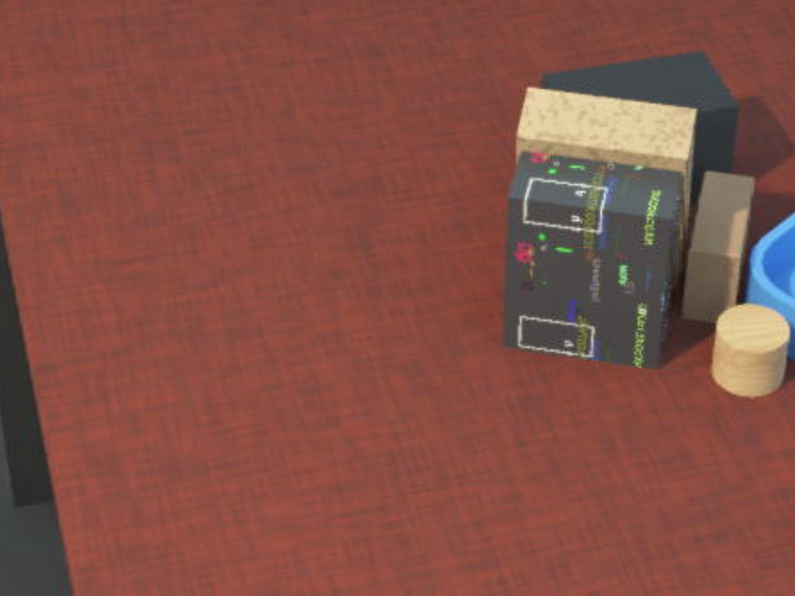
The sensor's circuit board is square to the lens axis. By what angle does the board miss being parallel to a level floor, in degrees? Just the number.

49

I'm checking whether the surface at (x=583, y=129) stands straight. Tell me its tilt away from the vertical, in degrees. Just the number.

75

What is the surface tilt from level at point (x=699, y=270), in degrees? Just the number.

90

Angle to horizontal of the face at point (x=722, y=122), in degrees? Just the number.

90

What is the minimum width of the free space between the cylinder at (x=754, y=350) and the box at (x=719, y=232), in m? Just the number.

0.016

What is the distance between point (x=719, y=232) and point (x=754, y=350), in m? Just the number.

0.069

